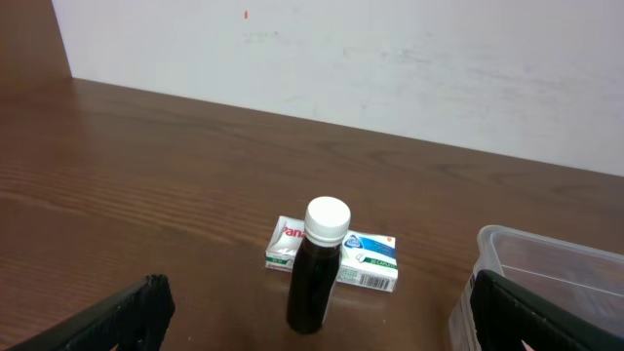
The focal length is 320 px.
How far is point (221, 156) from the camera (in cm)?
46.5
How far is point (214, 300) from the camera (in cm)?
26.7
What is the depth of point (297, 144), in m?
0.526
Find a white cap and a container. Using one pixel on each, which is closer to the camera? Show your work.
White cap: pixel (328, 214), depth ≈ 20.9 cm
Container: pixel (568, 272), depth ≈ 24.3 cm
Depths: 20.9 < 24.3
Closer to the camera: white cap
